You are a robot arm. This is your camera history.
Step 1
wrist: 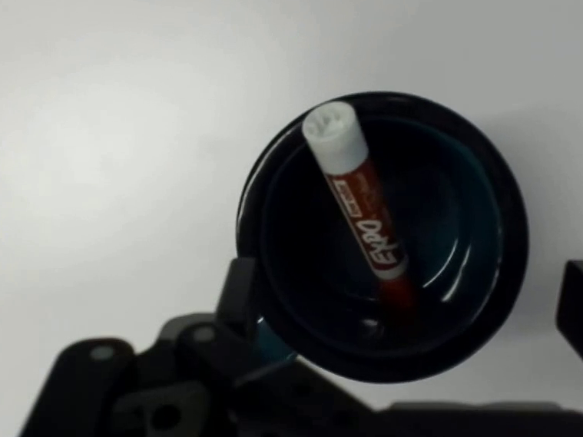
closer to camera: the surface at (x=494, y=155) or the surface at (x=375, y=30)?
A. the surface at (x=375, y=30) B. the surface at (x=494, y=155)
B
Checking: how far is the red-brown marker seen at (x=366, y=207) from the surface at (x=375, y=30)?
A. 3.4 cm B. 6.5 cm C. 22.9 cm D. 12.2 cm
D
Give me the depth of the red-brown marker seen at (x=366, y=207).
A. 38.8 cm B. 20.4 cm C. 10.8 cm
B
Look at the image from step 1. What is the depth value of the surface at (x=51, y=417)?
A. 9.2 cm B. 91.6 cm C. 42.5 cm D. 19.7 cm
A
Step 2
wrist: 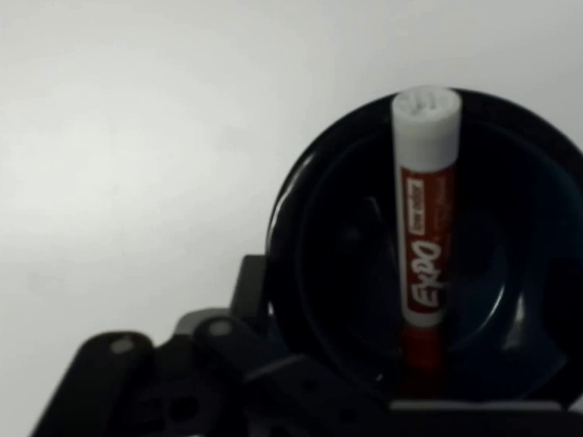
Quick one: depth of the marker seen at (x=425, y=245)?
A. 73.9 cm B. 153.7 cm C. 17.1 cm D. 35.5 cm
C
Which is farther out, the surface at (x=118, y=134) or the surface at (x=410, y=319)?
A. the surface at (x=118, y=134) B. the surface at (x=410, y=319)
A
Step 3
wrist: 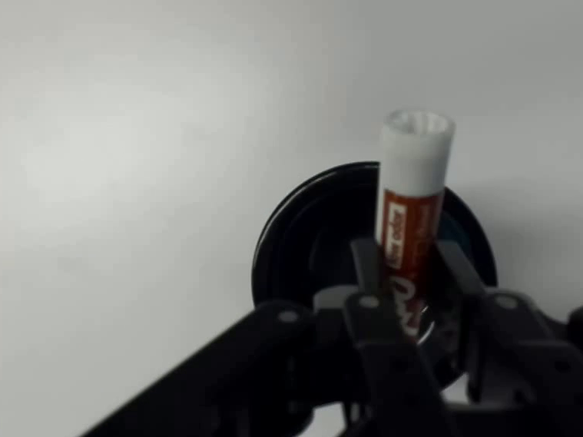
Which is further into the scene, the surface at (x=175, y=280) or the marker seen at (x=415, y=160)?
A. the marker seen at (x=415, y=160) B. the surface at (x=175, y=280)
B
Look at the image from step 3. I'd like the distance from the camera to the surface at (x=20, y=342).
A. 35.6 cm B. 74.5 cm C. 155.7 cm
A
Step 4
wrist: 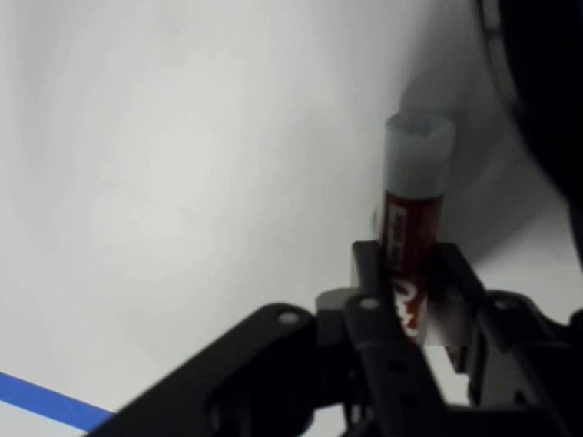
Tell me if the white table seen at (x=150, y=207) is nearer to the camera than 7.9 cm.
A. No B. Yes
A
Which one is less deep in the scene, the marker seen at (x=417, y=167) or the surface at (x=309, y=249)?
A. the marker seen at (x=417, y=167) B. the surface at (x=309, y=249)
A
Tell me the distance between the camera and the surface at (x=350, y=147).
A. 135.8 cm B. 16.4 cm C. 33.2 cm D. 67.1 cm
B
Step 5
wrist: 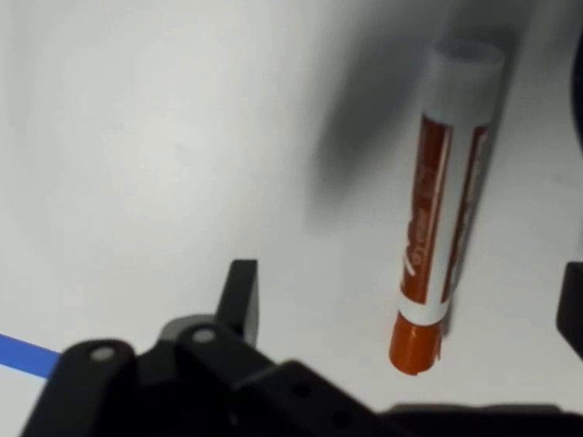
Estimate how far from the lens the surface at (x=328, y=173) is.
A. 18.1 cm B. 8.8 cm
A
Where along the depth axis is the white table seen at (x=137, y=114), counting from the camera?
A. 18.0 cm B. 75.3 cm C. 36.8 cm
A
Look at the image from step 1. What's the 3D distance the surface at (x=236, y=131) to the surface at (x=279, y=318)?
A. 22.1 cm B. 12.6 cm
B
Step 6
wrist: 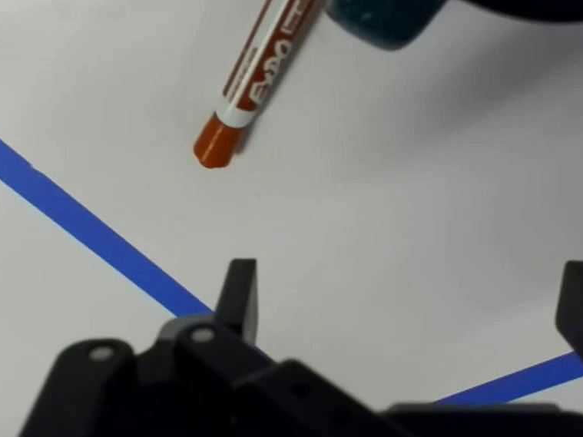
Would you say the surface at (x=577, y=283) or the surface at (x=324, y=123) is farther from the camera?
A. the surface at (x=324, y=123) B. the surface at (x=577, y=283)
A
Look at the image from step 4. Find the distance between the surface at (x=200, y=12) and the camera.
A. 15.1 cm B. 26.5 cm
A
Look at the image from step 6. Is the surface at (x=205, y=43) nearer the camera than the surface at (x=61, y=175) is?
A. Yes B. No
A
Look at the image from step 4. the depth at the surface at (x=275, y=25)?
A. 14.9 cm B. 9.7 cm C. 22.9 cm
A
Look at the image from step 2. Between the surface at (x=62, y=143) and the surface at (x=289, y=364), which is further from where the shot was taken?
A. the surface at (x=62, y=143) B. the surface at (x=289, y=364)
A
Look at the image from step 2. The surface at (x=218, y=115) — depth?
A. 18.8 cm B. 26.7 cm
B
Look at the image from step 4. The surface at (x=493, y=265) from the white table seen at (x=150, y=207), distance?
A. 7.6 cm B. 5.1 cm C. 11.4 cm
C
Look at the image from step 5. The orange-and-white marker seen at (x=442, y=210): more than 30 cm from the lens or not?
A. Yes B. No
B
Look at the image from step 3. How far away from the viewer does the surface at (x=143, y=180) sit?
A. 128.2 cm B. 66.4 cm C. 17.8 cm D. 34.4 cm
D
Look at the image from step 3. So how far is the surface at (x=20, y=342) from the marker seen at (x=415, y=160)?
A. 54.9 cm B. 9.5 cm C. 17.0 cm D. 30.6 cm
D
